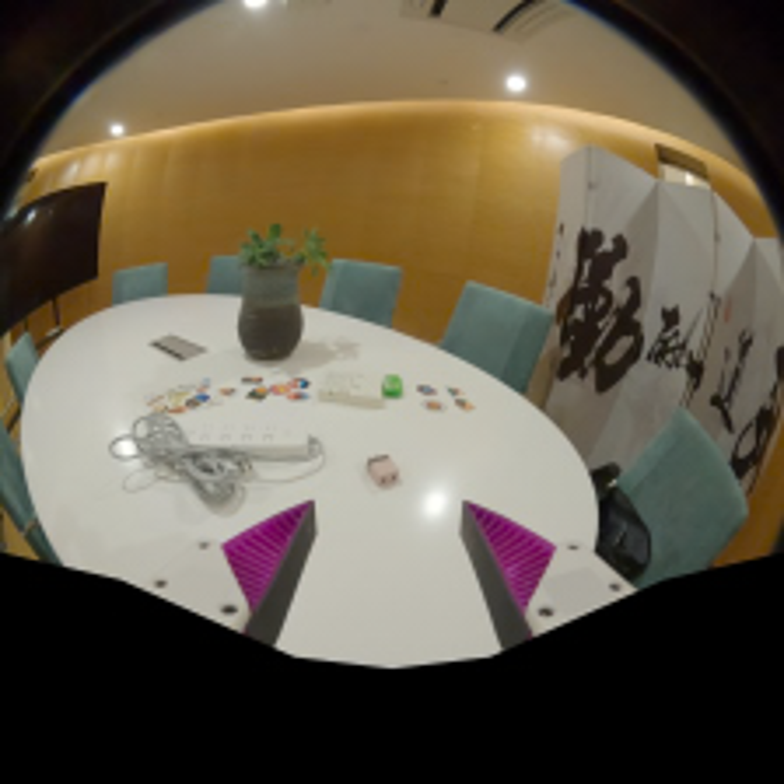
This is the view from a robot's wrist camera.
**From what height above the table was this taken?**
37.0 centimetres

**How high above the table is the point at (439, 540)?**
0.0 centimetres

